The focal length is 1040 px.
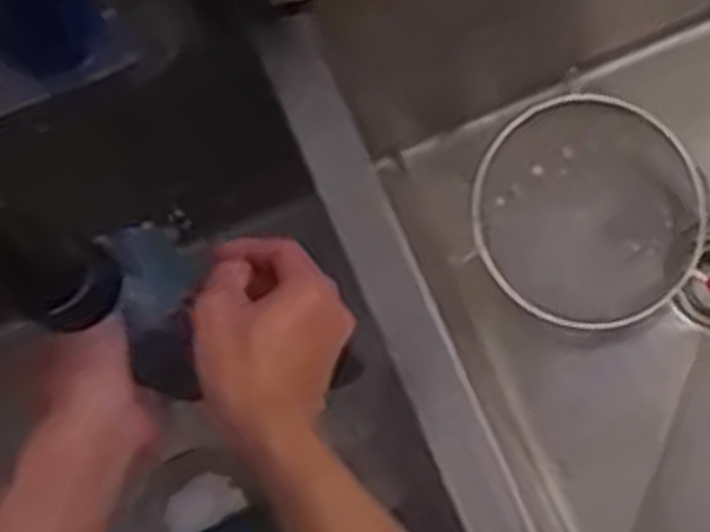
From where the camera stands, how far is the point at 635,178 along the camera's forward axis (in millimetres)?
986

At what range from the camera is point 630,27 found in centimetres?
107.3

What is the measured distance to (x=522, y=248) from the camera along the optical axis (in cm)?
97.6

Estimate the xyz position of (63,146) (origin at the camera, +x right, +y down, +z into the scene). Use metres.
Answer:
(-0.210, -0.091, 0.922)

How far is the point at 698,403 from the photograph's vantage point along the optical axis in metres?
0.959

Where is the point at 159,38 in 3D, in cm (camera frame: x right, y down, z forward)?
(-13.0, -16.5, 85.3)

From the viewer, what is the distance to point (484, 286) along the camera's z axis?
96.8 centimetres

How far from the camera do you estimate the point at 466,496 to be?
652 mm

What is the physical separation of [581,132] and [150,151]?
1.221ft

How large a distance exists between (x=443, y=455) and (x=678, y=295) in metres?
0.398

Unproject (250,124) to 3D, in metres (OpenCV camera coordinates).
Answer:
(-0.079, -0.122, 0.992)

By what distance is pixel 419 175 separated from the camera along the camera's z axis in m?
1.060

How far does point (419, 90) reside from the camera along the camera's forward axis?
108.2 centimetres

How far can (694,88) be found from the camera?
100.2 cm
